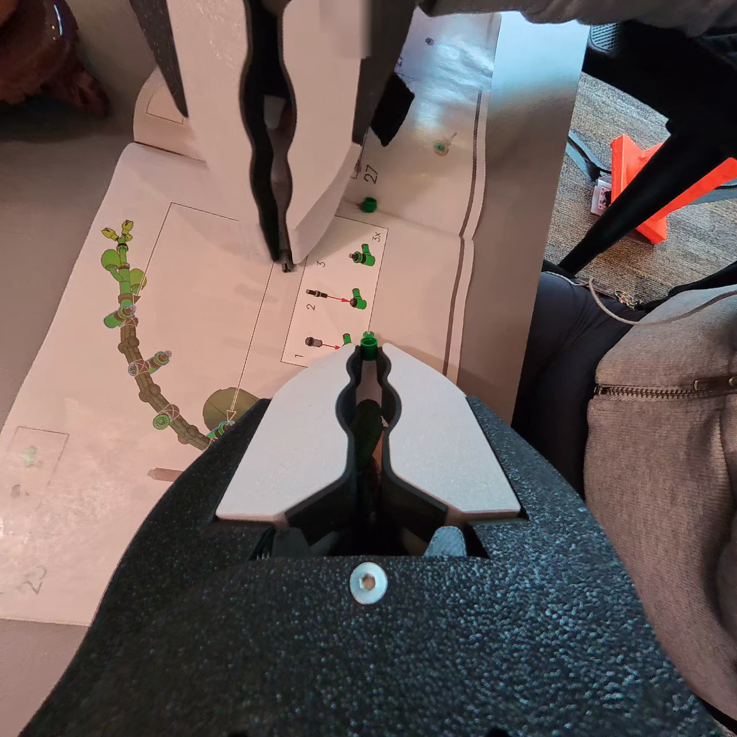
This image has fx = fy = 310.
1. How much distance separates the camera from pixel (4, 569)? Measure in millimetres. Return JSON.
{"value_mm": 110}
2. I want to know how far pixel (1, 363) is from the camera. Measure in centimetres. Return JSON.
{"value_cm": 12.3}
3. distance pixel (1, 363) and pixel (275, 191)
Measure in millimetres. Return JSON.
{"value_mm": 137}
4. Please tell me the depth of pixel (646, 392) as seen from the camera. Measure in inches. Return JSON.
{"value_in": 7.6}
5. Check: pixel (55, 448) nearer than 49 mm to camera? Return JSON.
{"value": false}
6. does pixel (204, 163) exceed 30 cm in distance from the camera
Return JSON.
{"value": false}
